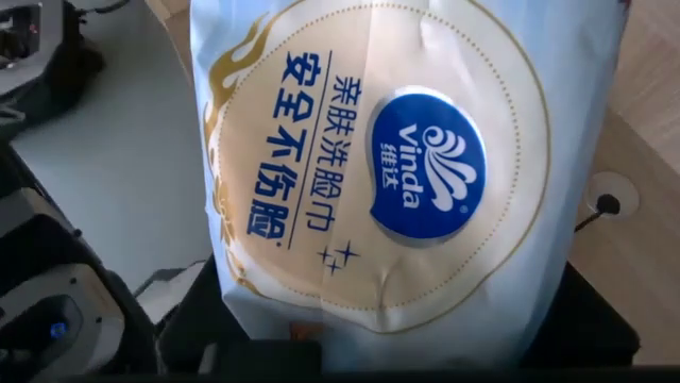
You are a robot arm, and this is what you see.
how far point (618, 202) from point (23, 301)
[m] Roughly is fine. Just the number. 0.68
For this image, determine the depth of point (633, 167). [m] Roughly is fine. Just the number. 0.41
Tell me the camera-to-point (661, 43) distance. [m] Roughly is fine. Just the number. 0.35
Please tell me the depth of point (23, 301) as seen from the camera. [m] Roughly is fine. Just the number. 0.37
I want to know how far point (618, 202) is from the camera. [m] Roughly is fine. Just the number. 0.40
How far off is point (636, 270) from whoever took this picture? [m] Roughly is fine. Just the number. 0.38
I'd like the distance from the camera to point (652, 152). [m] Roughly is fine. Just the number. 0.41
